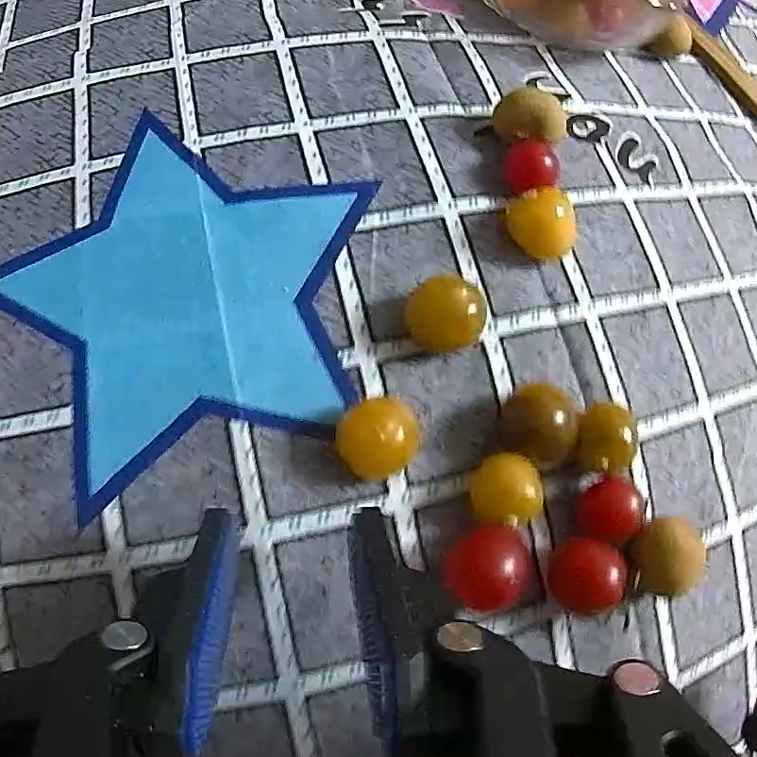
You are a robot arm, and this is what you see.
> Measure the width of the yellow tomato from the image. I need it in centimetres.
2.3 cm
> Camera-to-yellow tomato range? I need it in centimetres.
14.5 cm
